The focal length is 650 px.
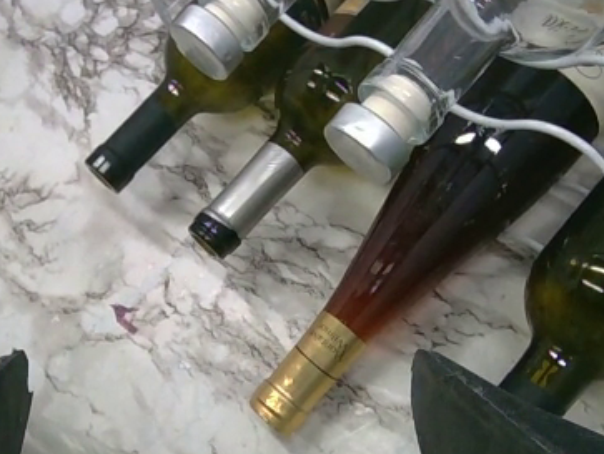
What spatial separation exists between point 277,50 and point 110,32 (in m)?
0.198

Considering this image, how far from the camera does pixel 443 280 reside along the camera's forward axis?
14.66 inches

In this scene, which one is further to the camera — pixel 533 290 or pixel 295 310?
pixel 295 310

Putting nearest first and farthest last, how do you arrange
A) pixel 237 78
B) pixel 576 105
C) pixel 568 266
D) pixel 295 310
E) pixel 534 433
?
pixel 534 433 → pixel 568 266 → pixel 576 105 → pixel 295 310 → pixel 237 78

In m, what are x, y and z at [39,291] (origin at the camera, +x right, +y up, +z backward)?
(-0.180, -0.044, -0.430)

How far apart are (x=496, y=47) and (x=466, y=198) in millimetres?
88

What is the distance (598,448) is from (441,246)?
0.796ft

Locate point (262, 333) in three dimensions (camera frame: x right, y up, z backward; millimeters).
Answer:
(-24, -63, -379)

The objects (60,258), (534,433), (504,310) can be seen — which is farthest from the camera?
(60,258)

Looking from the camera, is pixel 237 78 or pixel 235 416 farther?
pixel 237 78

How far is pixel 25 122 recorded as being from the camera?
0.515m

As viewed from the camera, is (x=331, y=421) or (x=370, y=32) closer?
(x=331, y=421)

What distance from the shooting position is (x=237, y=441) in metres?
0.350

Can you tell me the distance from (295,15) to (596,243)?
0.222m

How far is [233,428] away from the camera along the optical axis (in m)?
0.354

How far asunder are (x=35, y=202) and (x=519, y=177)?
33.3 centimetres

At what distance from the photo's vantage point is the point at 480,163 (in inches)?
13.12

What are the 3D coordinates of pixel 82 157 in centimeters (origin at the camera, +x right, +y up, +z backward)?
(-16.5, 5.2, -48.2)

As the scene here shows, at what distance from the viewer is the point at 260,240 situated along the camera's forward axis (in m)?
0.412

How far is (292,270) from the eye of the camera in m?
0.396

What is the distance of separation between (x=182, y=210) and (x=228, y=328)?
9.5 cm

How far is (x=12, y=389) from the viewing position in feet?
0.430

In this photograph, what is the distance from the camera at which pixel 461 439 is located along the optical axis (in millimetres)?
114
